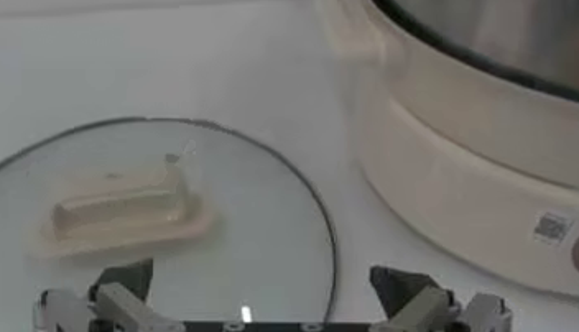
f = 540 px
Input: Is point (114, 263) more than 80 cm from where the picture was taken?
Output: No.
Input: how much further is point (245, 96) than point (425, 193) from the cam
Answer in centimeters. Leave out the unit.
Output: 13.8
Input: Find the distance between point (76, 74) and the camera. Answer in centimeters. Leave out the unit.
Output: 51.4
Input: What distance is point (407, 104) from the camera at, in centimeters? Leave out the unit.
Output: 35.4
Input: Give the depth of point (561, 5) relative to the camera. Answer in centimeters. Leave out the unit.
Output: 25.6
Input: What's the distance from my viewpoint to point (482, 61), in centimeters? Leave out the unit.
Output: 29.2
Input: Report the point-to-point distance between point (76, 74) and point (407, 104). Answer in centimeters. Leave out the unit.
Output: 33.1
